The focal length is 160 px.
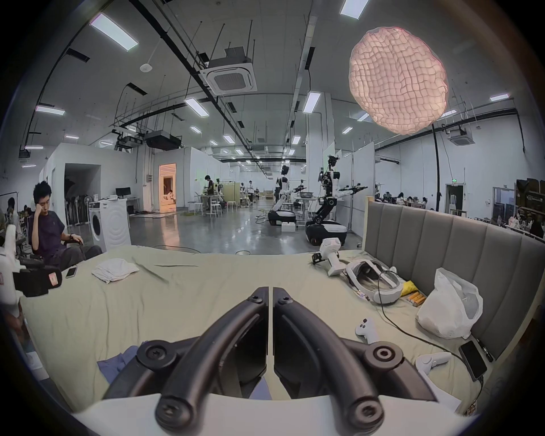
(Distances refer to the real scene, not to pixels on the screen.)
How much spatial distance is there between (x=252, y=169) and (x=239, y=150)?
1295 millimetres

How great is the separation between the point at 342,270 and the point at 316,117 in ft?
21.047

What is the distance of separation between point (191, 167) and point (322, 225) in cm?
612.3

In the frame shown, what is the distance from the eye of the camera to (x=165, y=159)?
6065 millimetres

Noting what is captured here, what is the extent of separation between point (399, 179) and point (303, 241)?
7.525 metres

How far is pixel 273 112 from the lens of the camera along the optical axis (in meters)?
6.104

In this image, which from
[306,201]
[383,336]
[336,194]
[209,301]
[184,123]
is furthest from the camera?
[184,123]

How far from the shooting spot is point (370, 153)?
7.443ft

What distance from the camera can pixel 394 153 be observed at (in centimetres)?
635.0

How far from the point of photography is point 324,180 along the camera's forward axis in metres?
2.551

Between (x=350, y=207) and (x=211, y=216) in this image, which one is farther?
(x=211, y=216)

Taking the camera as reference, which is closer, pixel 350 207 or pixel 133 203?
pixel 350 207

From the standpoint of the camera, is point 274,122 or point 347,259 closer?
point 347,259

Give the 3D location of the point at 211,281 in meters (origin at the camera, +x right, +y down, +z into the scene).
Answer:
(-0.273, 0.285, 0.657)

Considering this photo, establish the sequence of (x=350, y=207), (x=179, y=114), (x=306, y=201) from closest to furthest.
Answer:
(x=350, y=207), (x=306, y=201), (x=179, y=114)

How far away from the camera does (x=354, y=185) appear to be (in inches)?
119.61

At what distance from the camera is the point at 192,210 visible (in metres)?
6.088

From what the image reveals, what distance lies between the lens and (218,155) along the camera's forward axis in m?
7.416

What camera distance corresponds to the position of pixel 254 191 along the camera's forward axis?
23.088 ft

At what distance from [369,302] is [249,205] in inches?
262.36

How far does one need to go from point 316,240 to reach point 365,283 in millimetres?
1951

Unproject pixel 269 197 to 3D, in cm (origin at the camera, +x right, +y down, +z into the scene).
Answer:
(-13.1, -90.1, 714.0)

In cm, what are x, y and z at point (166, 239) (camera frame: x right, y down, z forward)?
(-213.0, 43.8, 277.8)
